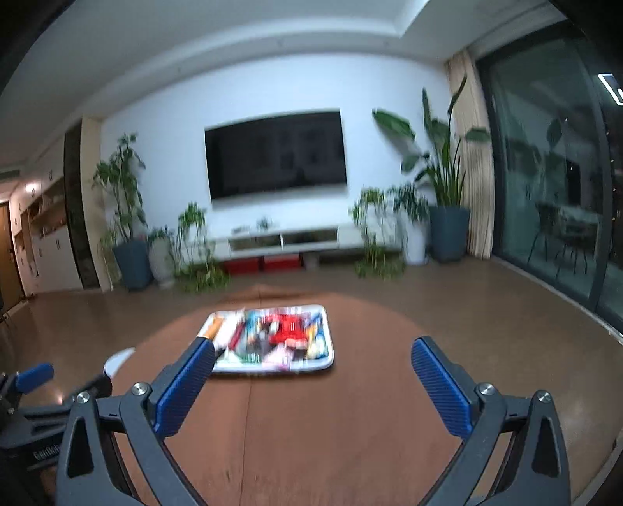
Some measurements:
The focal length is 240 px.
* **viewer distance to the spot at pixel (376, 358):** 0.413 m
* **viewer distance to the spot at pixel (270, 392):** 0.352 m
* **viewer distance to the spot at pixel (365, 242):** 2.104 m
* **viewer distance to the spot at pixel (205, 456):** 0.225 m
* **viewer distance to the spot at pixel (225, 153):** 2.045 m
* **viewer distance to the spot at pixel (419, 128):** 2.100 m
